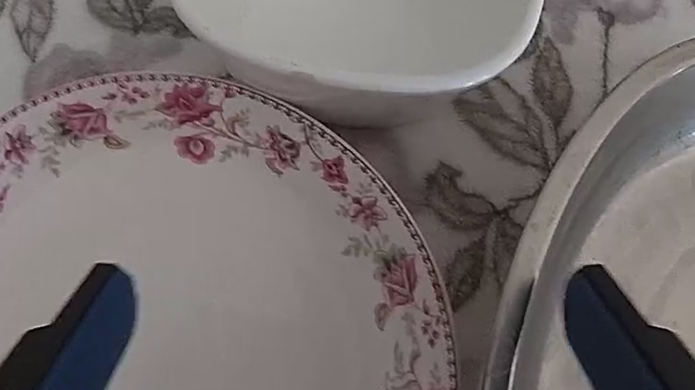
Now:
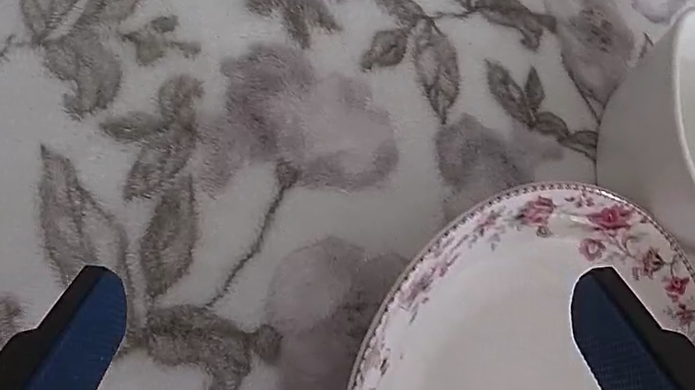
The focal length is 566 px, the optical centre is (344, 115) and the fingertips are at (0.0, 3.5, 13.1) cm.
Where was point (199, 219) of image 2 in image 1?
out of view
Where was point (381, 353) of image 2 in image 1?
out of view
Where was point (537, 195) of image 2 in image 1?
[61, 103]
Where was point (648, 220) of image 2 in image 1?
[235, 92]
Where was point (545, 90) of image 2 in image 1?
out of view
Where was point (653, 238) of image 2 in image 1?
[259, 113]
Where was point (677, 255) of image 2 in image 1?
[305, 128]
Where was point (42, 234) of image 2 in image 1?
out of view
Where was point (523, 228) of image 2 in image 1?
[82, 144]
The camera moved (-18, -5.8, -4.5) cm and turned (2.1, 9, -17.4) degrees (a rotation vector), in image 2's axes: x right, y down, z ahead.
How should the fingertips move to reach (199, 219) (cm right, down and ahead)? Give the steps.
Same point in image 1: out of view, so can't triangulate
Estimated depth ≈ 17.8 cm
Right of the camera ≈ -4.8 cm
Down from the camera ≈ 3.4 cm
Offset = (right, down, depth) - fingertips = (-4.8, 3.4, 17.8) - (0.0, 3.5, 13.1) = (-4.8, -0.1, 4.7) cm
Between the fingers? no
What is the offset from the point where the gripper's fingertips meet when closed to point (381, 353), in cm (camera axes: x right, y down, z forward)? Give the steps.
Same point in image 1: out of view, so can't triangulate
Estimated depth ≈ 16.4 cm
Right of the camera ≈ 1.1 cm
Down from the camera ≈ 7.4 cm
Offset = (right, down, depth) - fingertips = (1.1, 7.4, 16.4) - (0.0, 3.5, 13.1) = (1.1, 3.9, 3.3) cm
Between the fingers? no
